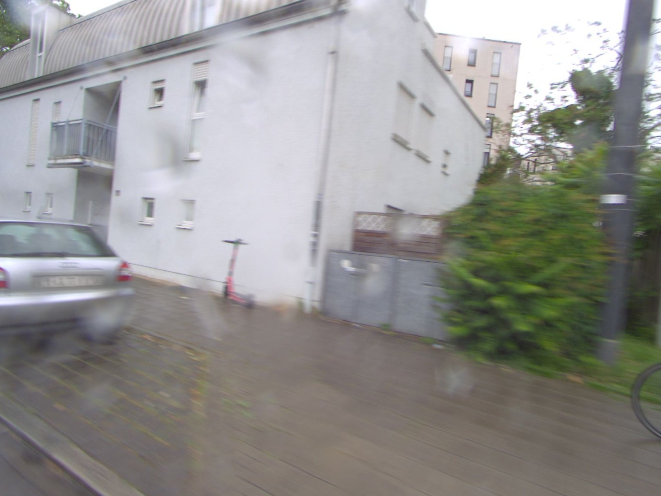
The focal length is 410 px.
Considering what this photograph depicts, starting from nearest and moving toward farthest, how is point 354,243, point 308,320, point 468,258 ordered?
point 468,258 < point 308,320 < point 354,243

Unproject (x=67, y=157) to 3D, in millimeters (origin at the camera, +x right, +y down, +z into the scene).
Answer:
(-8062, -2664, 12840)

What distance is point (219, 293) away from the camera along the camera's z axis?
29.9 feet

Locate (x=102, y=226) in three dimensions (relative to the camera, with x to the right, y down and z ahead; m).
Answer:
(-7.46, -0.67, 13.60)

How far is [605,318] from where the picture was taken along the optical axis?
17.6 ft

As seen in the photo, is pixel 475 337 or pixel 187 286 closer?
pixel 475 337

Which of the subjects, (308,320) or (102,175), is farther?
(102,175)

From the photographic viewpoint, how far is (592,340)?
5493mm

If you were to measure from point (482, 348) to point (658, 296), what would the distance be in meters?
5.73

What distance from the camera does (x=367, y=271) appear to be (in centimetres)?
708

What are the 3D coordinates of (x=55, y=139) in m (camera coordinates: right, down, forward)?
(-7.87, -2.97, 11.97)

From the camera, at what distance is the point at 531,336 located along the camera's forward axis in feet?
17.2

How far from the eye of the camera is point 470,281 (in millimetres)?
5332

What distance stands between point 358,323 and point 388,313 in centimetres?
59

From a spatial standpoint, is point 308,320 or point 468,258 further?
point 308,320

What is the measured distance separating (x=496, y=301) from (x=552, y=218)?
1279 mm

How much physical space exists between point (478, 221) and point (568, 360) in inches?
86.6

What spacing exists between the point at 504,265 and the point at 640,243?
18.7 feet

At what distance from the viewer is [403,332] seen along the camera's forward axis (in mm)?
6615

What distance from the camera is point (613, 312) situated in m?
5.36

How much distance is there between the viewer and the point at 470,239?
5.92 m

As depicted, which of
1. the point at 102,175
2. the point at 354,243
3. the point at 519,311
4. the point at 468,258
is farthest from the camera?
the point at 102,175

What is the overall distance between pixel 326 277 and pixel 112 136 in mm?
8142
